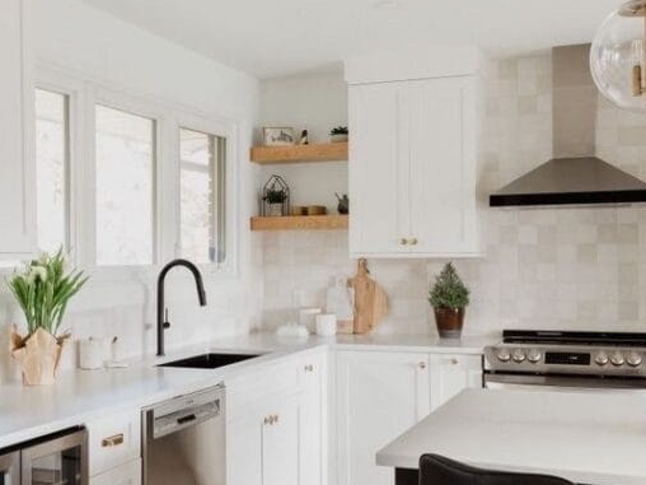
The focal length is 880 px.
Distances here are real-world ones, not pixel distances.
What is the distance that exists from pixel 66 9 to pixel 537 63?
8.36 ft

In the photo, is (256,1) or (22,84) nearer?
(22,84)

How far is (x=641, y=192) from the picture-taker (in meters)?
4.23

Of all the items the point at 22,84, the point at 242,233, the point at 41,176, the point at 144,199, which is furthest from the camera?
the point at 242,233

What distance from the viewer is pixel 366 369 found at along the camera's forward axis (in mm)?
4580

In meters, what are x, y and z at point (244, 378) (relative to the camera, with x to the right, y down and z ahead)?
(-0.33, 0.58, 3.69)

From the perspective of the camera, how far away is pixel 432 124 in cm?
473

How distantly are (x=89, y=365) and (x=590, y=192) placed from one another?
8.27 ft

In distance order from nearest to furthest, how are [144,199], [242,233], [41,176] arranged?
[41,176] < [144,199] < [242,233]

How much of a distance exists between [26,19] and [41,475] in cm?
150

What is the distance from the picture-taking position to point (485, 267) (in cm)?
496

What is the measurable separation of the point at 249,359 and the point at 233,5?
156 cm

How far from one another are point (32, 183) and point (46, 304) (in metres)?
0.51

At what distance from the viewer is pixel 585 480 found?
181cm

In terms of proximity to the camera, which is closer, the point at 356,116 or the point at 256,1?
the point at 256,1

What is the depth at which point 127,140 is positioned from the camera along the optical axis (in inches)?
164

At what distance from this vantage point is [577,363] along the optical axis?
414 cm

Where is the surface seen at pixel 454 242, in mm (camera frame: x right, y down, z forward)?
(699, 2, 4703)

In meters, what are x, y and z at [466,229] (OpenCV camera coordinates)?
(0.75, -0.07, 4.68)

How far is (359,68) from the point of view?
190 inches

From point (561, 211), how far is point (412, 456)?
3126 mm

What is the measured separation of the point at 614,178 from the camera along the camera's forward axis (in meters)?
4.40
